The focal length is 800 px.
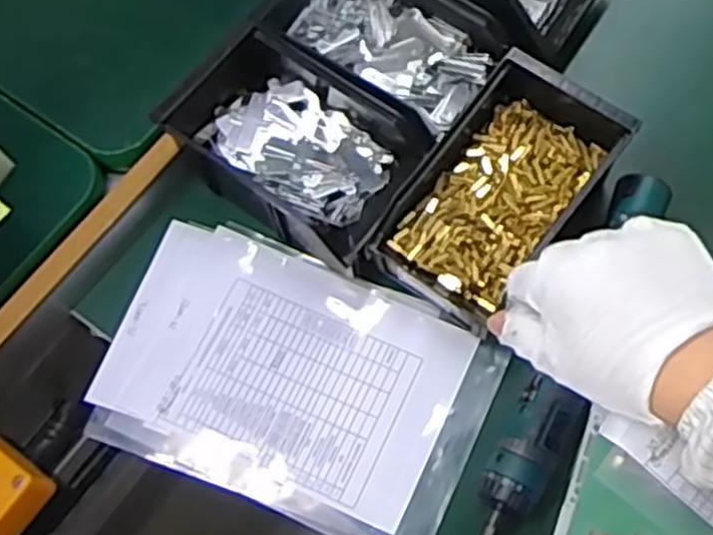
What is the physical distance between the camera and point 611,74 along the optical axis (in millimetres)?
637

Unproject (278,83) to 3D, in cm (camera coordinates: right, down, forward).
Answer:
(-5.8, -13.9, 61.1)

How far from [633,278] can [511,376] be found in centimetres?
19.6

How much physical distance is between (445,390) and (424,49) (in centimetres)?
25.7

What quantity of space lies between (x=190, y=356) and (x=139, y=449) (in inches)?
2.75

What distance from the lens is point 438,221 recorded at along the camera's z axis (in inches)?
21.68

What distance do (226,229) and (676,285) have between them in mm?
347

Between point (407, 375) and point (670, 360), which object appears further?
point (407, 375)

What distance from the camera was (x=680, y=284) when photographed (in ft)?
1.177

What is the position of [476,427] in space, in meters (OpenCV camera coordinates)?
(0.081, 0.107, 0.531)

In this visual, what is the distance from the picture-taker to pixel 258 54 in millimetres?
599

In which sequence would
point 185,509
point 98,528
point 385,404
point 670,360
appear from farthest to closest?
point 185,509, point 98,528, point 385,404, point 670,360

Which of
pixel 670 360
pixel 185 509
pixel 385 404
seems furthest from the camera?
pixel 185 509

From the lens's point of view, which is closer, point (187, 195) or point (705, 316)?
point (705, 316)

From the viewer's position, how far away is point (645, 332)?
1.142ft

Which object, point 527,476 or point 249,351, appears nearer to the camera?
point 527,476

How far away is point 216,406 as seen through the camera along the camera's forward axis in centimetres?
55.6

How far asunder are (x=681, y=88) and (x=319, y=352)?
0.364 meters

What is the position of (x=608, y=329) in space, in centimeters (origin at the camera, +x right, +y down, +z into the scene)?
(11.5, 2.8, 35.8)

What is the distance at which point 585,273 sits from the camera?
0.370 m

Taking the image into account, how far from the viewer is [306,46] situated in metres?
0.591

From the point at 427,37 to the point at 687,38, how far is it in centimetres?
22.7

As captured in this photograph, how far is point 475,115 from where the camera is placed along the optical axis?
0.563 m
